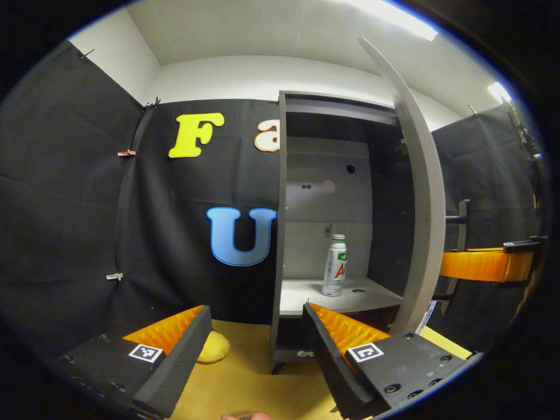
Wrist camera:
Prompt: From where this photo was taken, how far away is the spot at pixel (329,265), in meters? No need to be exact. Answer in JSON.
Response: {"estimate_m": 0.52}

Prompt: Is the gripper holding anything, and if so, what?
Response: No, it's empty

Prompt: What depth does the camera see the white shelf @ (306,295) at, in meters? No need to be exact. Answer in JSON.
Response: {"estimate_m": 0.53}

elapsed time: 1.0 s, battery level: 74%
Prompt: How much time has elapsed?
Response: 1.0 s

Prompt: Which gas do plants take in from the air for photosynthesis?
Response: Carbon dioxide

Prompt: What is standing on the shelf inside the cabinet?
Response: It is a white bottle with a green top and a red letter A on it.

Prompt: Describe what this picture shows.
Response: An open gripper faces a grey cabinet with its door open and a bottle inside, next to black curtains decorated with colourful letters.

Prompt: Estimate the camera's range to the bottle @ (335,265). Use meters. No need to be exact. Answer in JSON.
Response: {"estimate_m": 0.51}

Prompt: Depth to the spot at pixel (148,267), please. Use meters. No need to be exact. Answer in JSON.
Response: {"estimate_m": 0.77}

